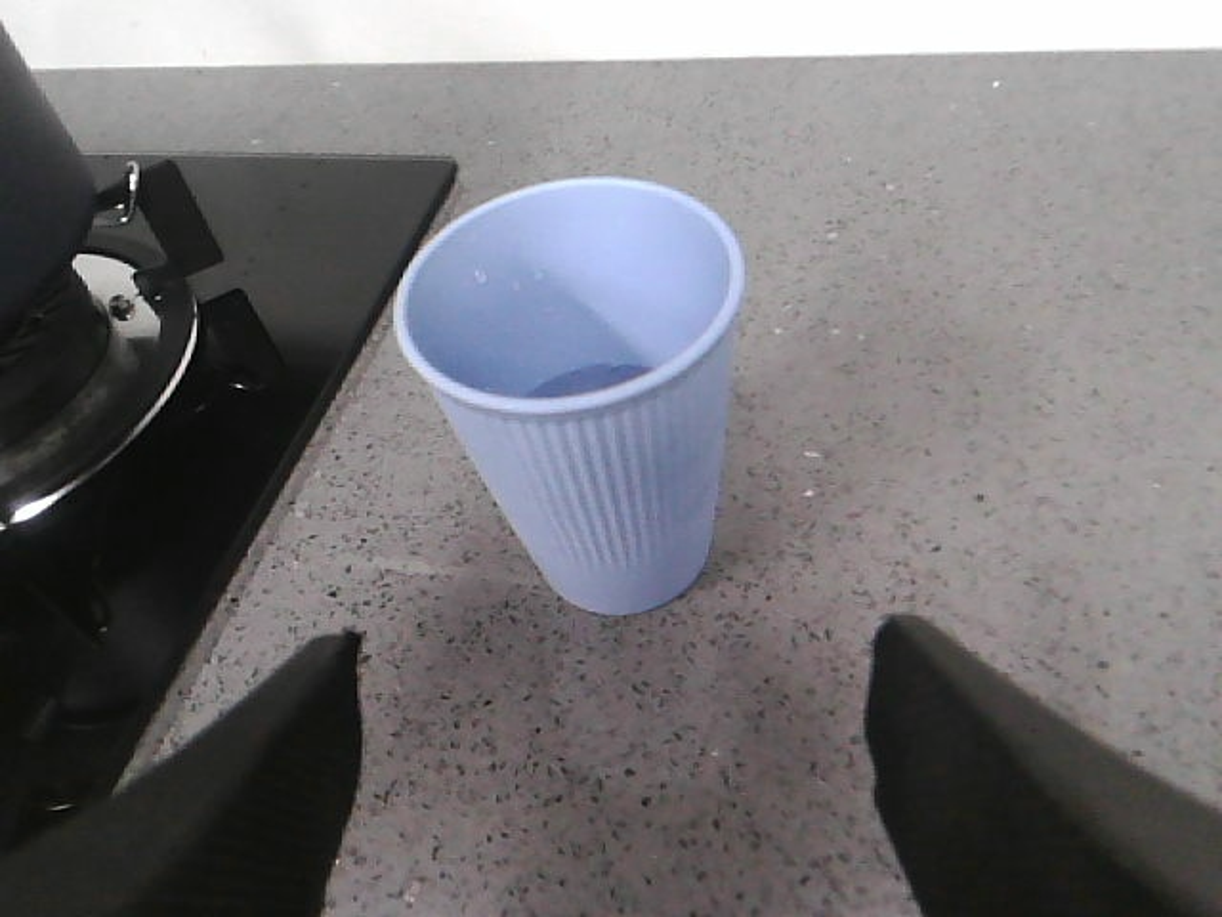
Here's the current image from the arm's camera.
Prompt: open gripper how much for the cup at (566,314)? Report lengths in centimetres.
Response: Best guess: 7.3 cm.

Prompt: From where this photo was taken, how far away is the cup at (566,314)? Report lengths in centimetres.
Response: Depth: 25.5 cm.

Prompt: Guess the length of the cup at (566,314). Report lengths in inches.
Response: Somewhere around 4.2 in.

